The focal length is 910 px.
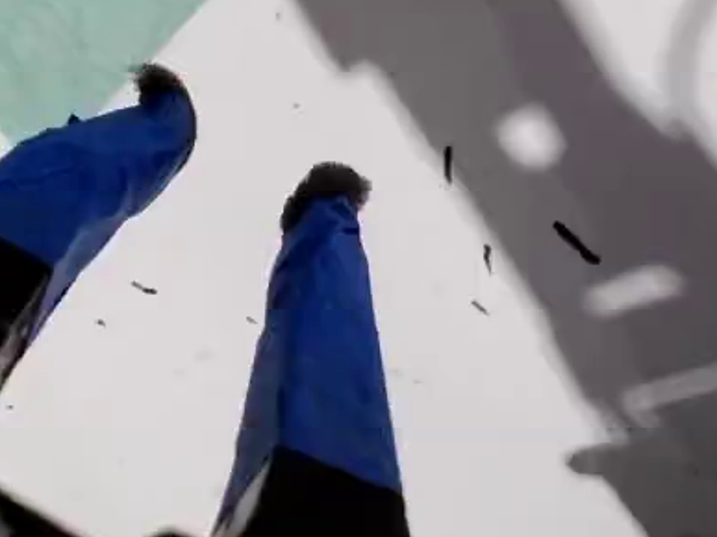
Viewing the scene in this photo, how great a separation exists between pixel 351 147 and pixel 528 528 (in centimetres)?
13.1

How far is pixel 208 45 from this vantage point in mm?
254

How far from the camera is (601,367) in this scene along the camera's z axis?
0.818 ft

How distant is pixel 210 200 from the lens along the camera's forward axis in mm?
283

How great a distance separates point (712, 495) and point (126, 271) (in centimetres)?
19.6

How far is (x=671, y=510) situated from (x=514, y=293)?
7.4 centimetres

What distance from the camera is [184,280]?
1.004ft

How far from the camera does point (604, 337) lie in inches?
9.62

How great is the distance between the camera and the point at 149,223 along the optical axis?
11.83 inches

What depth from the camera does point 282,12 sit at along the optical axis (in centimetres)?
23.9

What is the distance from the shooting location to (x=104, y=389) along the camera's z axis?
35.1 centimetres

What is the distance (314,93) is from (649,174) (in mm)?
88

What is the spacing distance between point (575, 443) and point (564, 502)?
0.074 feet

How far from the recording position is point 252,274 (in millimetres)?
291

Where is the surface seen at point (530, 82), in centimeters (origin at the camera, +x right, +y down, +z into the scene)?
(4.1, -4.4, 22.0)

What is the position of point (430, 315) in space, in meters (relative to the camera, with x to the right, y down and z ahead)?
(0.021, 0.014, 0.267)

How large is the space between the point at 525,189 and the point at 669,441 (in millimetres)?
78

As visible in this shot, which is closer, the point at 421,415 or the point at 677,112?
the point at 677,112

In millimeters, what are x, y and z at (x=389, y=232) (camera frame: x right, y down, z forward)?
(9, -10, 259)

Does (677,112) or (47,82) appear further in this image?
(47,82)
